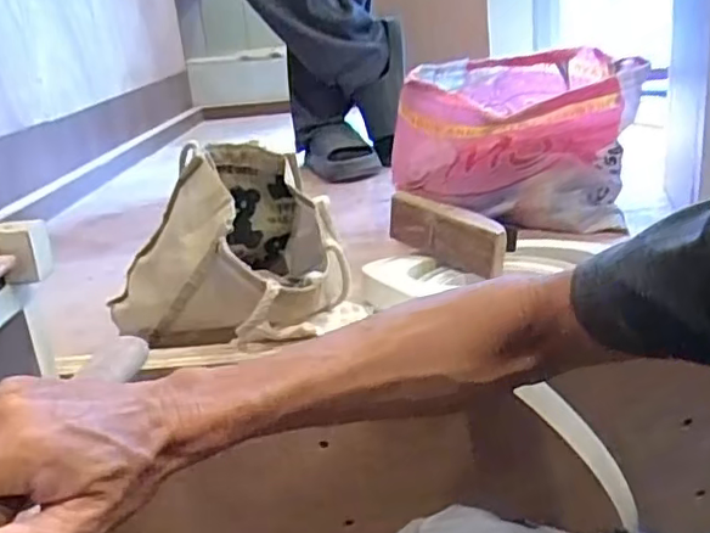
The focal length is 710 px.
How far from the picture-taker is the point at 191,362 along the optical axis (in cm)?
57.6

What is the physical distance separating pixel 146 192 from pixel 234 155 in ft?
2.528

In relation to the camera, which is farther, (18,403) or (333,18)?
(333,18)

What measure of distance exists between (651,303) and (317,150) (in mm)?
1035

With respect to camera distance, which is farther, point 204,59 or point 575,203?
point 204,59

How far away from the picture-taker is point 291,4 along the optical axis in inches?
48.67

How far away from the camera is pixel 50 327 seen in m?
0.758

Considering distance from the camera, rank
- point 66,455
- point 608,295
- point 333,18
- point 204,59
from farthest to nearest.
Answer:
point 204,59 > point 333,18 > point 608,295 > point 66,455

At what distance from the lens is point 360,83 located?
142.7 cm

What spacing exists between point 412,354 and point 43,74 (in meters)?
1.176

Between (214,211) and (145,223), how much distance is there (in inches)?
23.01

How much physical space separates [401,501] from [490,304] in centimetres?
25.7

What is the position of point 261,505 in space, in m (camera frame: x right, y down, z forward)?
(-0.080, 0.205, 0.607)

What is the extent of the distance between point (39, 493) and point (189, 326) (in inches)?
12.85

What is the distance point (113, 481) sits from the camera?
31.7 cm

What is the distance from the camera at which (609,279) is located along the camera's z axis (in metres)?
0.379

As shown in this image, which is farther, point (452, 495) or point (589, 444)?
point (452, 495)

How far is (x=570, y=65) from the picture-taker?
3.364 feet

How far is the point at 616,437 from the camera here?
0.577 metres

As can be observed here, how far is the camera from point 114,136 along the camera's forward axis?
1.699 meters

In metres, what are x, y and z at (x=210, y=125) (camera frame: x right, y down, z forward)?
(-0.437, -0.426, 2.169)

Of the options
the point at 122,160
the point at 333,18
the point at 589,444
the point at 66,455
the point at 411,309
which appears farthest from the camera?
the point at 122,160

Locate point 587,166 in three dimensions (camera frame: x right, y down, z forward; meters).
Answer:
(0.308, -0.132, 0.936)
